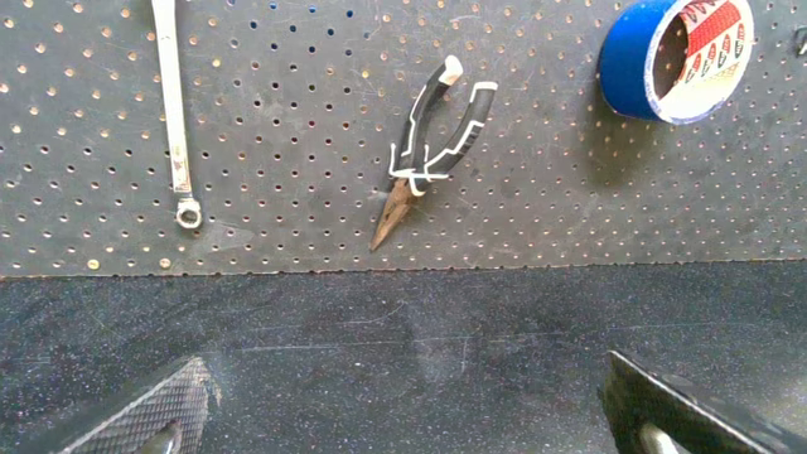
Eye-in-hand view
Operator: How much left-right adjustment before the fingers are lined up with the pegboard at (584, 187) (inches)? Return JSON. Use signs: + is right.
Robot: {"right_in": 6}
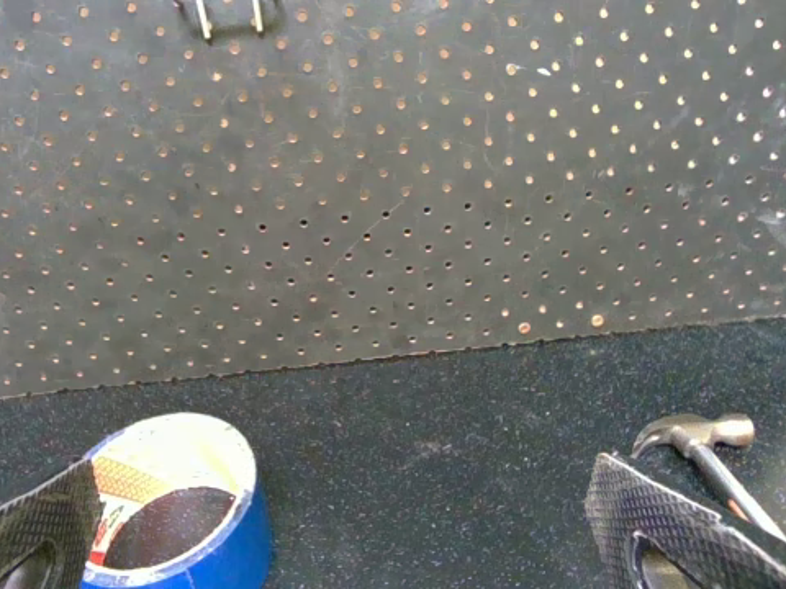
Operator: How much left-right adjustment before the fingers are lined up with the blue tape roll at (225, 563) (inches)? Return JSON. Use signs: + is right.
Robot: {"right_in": -2}
